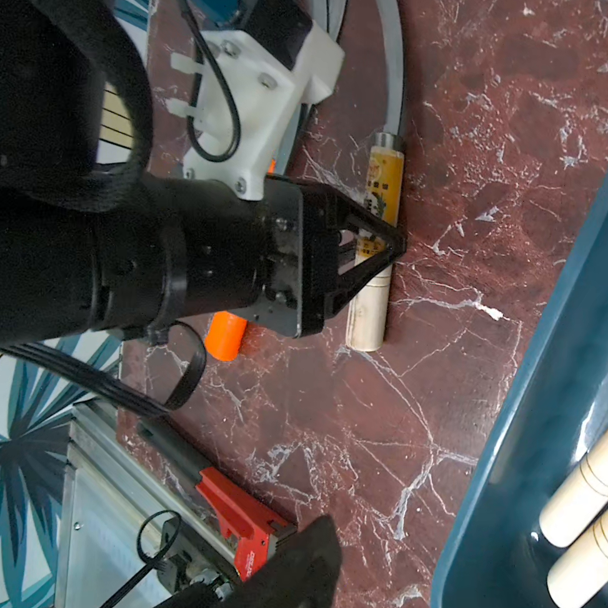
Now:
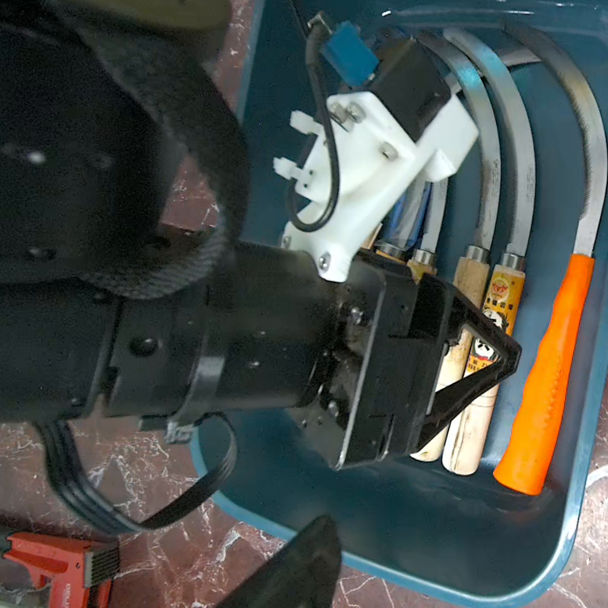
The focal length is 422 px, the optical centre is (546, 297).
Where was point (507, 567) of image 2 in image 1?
out of view
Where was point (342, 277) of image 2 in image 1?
moved
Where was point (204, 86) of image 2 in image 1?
moved
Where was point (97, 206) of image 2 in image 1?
moved
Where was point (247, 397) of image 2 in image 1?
moved
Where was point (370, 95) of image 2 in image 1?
moved
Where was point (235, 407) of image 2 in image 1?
moved
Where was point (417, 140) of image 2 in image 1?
moved
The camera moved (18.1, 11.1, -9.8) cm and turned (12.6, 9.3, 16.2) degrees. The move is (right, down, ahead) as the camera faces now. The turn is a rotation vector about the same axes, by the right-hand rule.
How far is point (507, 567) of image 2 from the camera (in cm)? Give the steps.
Same point in image 1: out of view, so can't triangulate
Depth ~ 23.3 cm
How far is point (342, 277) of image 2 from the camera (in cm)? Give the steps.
Same point in image 1: it moved, so can't triangulate
Depth ~ 16.3 cm
